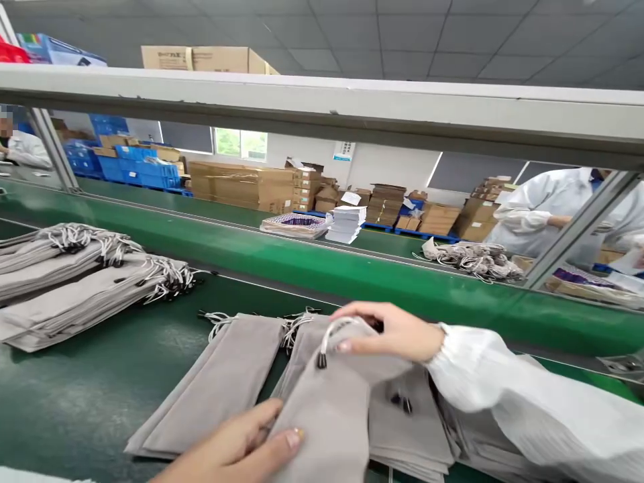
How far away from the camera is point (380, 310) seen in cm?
22.5

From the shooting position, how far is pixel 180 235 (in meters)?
0.751

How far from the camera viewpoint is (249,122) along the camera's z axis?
0.595 m

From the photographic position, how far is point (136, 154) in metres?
4.491

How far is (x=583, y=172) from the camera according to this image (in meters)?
0.766

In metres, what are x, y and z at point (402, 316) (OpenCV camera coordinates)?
(0.085, 0.104, 0.215)

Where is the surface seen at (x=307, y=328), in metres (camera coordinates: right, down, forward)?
(-0.022, 0.184, 0.330)

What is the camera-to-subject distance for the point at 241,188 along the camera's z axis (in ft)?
4.101

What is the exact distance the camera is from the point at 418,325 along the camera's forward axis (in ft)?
0.675

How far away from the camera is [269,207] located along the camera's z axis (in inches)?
53.81

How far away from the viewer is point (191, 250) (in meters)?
0.666

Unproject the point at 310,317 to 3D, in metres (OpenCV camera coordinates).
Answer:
(-0.018, 0.166, 0.343)

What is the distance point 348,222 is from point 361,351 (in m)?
0.645
